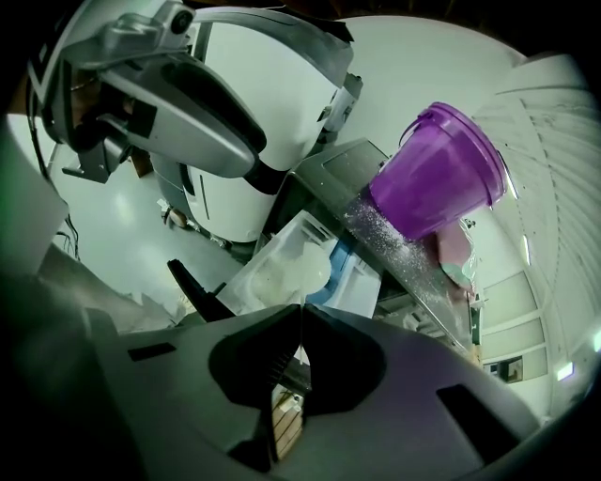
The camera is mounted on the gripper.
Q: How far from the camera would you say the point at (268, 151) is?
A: 0.343 metres
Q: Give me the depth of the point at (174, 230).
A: 0.774 metres
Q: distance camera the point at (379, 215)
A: 0.191 metres
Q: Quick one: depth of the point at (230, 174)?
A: 0.079 metres
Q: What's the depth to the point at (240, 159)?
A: 0.071 metres
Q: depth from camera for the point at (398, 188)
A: 0.171 metres
